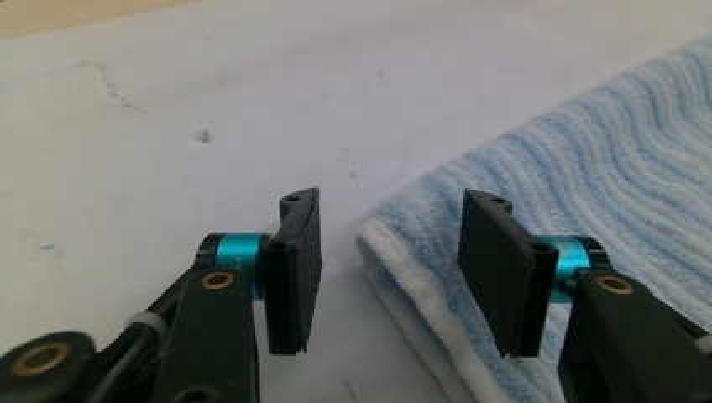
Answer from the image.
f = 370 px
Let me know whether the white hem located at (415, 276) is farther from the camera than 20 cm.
no

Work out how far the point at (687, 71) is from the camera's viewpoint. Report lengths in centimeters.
18.1

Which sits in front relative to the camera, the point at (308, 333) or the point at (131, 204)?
point at (308, 333)

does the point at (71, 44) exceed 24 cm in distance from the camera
no

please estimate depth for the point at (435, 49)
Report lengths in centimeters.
18.6

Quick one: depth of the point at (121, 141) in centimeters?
13.4

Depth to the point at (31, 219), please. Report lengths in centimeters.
11.3

